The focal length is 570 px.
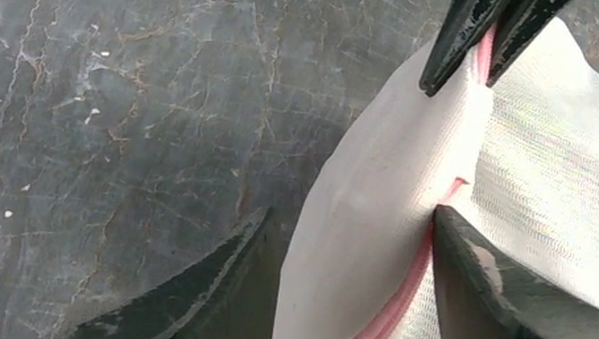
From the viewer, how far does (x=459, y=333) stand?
10.2 centimetres

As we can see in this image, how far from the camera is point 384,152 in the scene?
0.157 m

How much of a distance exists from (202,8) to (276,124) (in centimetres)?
7.7

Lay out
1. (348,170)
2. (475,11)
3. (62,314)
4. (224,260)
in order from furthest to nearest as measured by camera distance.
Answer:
1. (62,314)
2. (348,170)
3. (475,11)
4. (224,260)

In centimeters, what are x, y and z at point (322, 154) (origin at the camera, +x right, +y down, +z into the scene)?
(1.3, -0.8, 31.3)

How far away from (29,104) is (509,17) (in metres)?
0.233

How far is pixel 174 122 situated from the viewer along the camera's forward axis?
0.981 ft

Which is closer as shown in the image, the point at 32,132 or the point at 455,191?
the point at 455,191

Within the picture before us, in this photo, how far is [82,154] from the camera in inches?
11.24

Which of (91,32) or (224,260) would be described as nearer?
(224,260)

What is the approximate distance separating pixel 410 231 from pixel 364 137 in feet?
0.138

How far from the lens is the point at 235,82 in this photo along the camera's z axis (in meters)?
0.312

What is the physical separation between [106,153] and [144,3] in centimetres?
8.5

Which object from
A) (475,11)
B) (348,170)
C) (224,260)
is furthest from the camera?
(348,170)

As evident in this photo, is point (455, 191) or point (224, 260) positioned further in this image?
point (455, 191)

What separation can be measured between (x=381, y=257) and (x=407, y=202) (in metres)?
0.016

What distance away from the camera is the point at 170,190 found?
29.0 cm

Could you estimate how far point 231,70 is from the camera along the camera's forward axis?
31.3cm

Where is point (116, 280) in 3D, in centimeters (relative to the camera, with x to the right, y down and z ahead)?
(-8.3, 5.1, 27.5)

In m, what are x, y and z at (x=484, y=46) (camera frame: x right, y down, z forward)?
(0.049, -0.032, 0.144)

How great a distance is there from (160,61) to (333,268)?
0.626 ft

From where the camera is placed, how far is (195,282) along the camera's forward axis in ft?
0.321

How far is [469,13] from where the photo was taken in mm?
143
